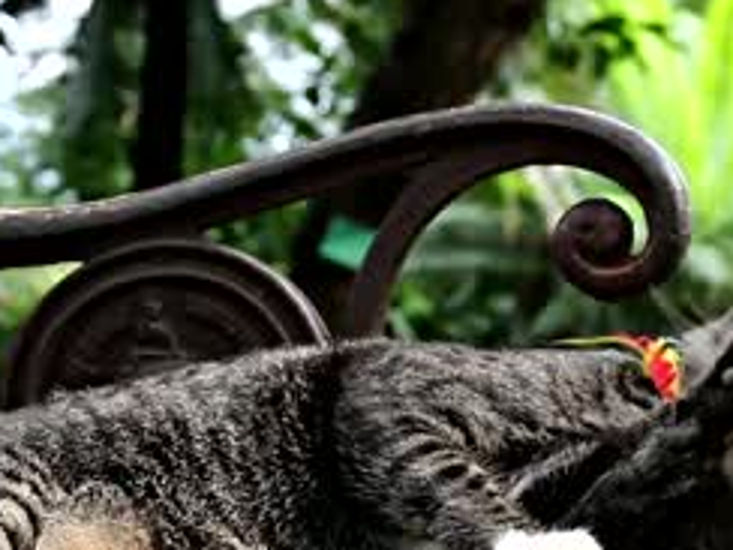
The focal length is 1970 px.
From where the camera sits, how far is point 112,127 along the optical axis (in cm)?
716

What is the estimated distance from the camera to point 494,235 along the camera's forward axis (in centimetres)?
980

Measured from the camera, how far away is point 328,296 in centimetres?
399

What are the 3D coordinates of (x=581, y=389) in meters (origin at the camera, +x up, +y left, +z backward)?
(-0.11, -0.21, -1.98)

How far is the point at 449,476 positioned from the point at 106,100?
5.38 meters

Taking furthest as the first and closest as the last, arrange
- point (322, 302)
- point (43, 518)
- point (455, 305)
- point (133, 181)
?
point (455, 305), point (133, 181), point (322, 302), point (43, 518)

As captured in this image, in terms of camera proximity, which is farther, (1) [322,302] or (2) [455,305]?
(2) [455,305]

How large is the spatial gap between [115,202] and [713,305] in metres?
6.97

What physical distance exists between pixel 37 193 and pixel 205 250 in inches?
257

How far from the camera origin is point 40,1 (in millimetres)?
7294

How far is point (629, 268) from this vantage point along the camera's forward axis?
1.78m

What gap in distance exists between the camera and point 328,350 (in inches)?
75.9

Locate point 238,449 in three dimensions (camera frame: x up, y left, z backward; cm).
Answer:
(-17, 12, -186)

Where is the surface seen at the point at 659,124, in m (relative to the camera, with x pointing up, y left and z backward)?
(0.75, -1.46, -10.03)

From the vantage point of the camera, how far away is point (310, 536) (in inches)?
73.1

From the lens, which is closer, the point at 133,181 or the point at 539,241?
the point at 133,181

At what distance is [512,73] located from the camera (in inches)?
239

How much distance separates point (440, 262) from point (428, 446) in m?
7.74

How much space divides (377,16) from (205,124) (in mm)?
1113

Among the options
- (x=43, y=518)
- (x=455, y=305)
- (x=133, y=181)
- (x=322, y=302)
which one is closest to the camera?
(x=43, y=518)

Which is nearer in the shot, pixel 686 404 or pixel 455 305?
pixel 686 404

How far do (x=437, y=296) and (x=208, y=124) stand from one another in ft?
9.26

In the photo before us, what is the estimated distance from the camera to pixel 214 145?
22.8 feet
